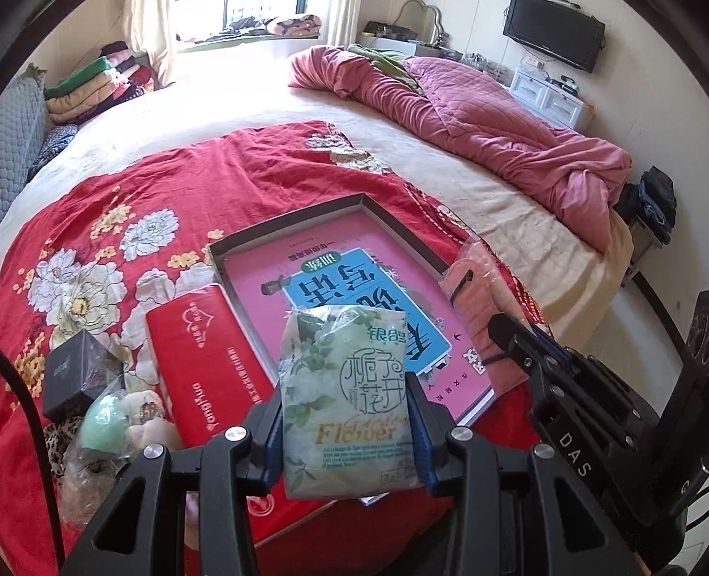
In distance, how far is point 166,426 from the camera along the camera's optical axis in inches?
6.40

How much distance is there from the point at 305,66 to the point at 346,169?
0.754 m

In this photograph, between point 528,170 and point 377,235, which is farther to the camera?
point 528,170

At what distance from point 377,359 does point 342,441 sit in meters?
0.032

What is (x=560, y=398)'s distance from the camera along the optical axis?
0.088 metres

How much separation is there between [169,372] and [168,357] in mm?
11

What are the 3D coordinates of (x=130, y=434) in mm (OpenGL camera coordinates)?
(-160, -101, -136)

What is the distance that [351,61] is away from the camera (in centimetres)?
75.3

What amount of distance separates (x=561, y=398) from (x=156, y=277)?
0.383m

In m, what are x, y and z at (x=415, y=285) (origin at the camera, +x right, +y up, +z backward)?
(0.073, 0.003, -0.336)

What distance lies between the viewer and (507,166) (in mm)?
560

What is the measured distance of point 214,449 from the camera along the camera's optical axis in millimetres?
64

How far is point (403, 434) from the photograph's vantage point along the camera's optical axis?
3.46 inches

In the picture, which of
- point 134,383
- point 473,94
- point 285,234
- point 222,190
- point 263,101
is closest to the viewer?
point 134,383

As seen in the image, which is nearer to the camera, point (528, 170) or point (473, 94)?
point (528, 170)

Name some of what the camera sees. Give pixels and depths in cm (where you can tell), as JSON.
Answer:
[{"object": "bed", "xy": [516, 213], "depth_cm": 49.9}, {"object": "shallow box", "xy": [402, 232], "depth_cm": 36.2}, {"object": "little black box", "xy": [75, 381]}, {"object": "red floral blanket", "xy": [135, 190], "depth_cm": 40.7}, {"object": "red box", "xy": [209, 357], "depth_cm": 16.5}, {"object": "tissue pack", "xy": [346, 399], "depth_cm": 9.0}]

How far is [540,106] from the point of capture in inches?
51.84

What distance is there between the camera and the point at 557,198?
525mm
